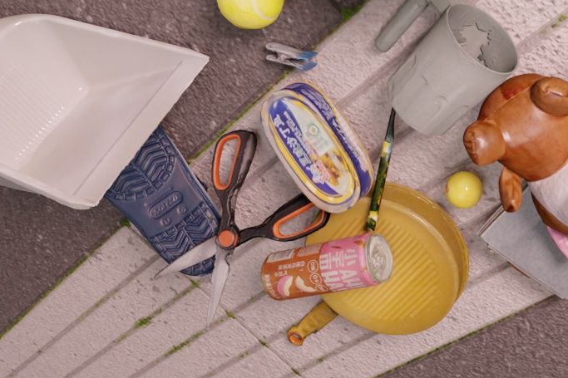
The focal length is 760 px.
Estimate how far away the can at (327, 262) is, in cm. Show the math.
Edge pixels: (261, 279), (392, 255)
Physical span across the view ≈ 15.0 cm
Apparent span = sqrt((392 - 261)^2 + (279 - 255)^2) = 133 px
Distance from the camera = focal length * physical span / apparent span = 760 * 15.0 / 133 = 85.7 cm
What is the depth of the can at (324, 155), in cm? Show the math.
Edge pixels: (277, 90), (355, 203)
Physical span across the view ≈ 14.7 cm
Apparent span = sqrt((355 - 277)^2 + (203 - 90)^2) = 137 px
Distance from the camera = focal length * physical span / apparent span = 760 * 14.7 / 137 = 81.5 cm
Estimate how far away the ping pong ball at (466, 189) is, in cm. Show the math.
Edge pixels: (445, 189), (483, 189)
Physical span across the view ≈ 4.1 cm
Apparent span = 483 - 445 = 38 px
Distance from the camera = focal length * physical span / apparent span = 760 * 4.1 / 38 = 82.0 cm
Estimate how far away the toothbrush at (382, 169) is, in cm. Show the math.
Edge pixels: (395, 111), (369, 231)
Physical span across the view ≈ 13.0 cm
Apparent span = sqrt((395 - 369)^2 + (231 - 111)^2) = 123 px
Distance from the camera = focal length * physical span / apparent span = 760 * 13.0 / 123 = 80.3 cm
